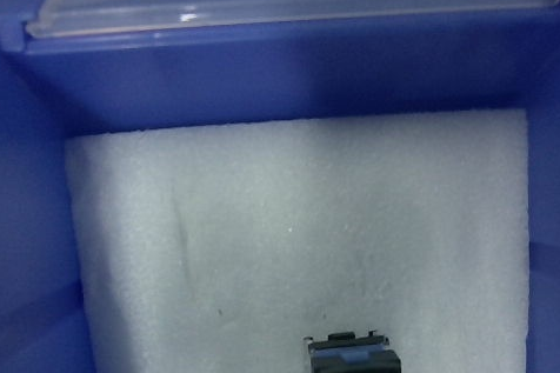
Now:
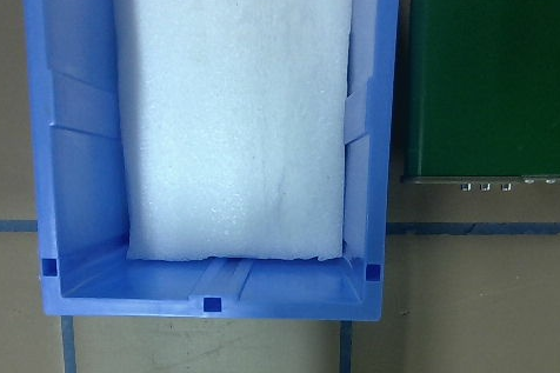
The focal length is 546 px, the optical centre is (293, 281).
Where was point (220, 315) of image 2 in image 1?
out of view
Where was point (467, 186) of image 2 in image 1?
out of view
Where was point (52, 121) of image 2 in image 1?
out of view
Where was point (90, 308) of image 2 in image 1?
out of view
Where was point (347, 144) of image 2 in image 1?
out of view
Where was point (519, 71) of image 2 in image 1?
out of view
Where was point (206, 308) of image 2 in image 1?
out of view
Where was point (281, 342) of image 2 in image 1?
out of view
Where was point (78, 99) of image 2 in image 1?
out of view
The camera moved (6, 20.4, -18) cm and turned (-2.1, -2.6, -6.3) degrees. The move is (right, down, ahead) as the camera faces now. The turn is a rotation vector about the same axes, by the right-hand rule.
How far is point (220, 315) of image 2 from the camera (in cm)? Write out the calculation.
In image 1: out of view, so can't triangulate
Estimated depth ~ 32.4 cm
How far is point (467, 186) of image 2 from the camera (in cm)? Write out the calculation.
In image 1: out of view, so can't triangulate
Estimated depth ~ 38.6 cm
